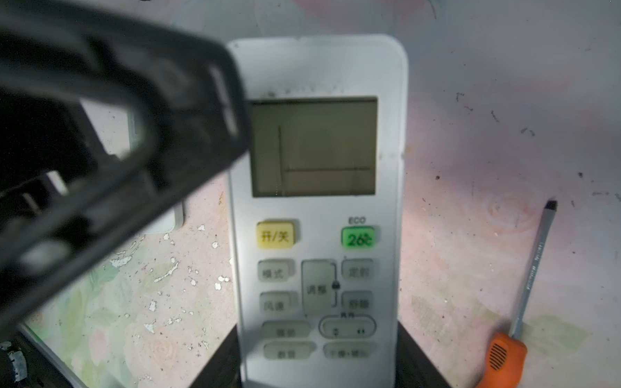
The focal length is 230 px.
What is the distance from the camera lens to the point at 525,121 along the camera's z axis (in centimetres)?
17.9

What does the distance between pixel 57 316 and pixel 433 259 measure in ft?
1.54

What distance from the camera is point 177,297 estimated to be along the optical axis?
0.26 meters

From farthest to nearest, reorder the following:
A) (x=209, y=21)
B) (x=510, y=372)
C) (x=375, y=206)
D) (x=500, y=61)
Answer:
(x=209, y=21) → (x=500, y=61) → (x=510, y=372) → (x=375, y=206)

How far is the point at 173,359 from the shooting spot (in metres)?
0.26

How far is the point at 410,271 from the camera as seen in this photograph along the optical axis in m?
0.20

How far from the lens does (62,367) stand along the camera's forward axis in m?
0.31

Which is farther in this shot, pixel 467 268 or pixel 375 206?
pixel 467 268

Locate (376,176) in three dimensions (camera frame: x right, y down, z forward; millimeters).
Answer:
(20, -5, 69)

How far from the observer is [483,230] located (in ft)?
0.61

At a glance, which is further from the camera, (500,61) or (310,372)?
(500,61)

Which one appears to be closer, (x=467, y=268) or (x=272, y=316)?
(x=272, y=316)

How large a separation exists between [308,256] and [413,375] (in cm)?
4.4

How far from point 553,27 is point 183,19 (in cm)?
33.9

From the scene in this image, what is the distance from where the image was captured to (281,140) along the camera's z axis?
0.225 ft

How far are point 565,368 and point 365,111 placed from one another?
25.1 cm

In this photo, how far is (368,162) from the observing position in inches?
2.71

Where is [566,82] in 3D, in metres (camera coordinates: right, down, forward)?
(0.190, -0.078, 0.173)

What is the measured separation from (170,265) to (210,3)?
0.27 m

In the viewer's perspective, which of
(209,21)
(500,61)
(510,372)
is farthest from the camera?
(209,21)

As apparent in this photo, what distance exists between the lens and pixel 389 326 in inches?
2.96

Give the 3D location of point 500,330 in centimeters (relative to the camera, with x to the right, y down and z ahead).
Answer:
(15.1, 10.2, 18.1)

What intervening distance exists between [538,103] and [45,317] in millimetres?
596
